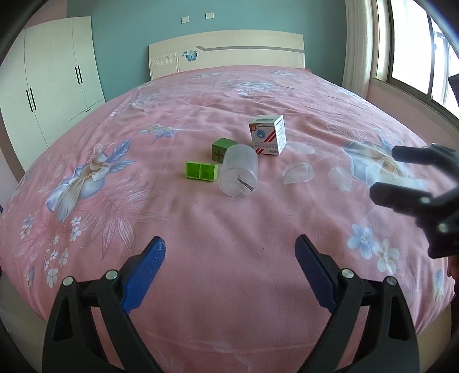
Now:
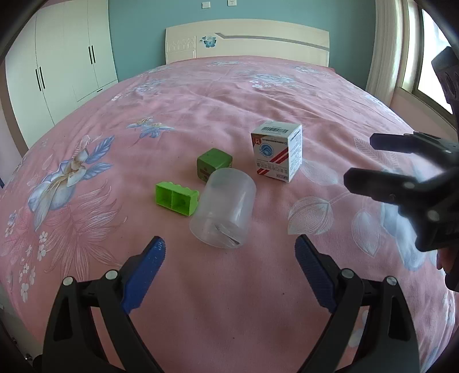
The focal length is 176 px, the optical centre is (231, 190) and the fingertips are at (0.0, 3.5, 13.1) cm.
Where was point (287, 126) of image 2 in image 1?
[273, 116]
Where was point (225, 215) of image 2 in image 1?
[243, 169]
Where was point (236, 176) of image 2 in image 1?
[245, 148]
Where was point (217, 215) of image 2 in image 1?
[238, 169]
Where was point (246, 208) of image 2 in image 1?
[255, 168]
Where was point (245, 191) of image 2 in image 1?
[253, 157]
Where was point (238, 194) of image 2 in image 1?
[250, 157]
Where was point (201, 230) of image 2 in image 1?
[227, 183]
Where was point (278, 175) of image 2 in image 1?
[271, 150]
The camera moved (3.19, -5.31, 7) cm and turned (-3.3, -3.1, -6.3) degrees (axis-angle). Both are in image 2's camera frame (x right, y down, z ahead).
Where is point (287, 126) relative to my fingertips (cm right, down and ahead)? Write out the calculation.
Same point in image 1: (273, 116)
Lens distortion: too large to triangulate
Estimated depth ≈ 17.7 cm
Right of the camera ≈ 6.2 cm
Down from the camera ≈ -7.1 cm
Offset = (right, down, depth) - fingertips = (6.2, -7.1, 17.7) - (0.0, 3.5, 13.1) = (6.2, -10.6, 4.6) cm
Between the fingers? no
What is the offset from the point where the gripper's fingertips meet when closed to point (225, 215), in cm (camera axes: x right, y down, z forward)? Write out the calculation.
Same point in image 1: (243, 169)
Lens distortion: small
Without the rotation = (243, 169) rotated by (3.3, 3.1, 6.3) degrees = (256, 161)
Parallax in y = 161 - 215 = -54 px
Pixels from centre = 161 - 190 = -29 px
Depth = (focal length * move down - pixels from centre * move ahead) / parallax = (176 * (-5.31) - (-29) * 7) / (-54) = (-934.56 - (-203)) / (-54) = -731.56 / (-54) = 13.5 cm
Right of the camera = (x - centre x) * depth / focal length = (225 - 231) * 13.5 / 176 = -0.5 cm
Down from the camera = (y - centre y) * depth / focal length = (215 - 190) * 13.5 / 176 = 1.9 cm
Offset = (right, down, depth) - fingertips = (-0.5, 1.9, 13.5) - (0.0, 3.5, 13.1) = (-0.5, -1.6, 0.4) cm
Between the fingers? maybe
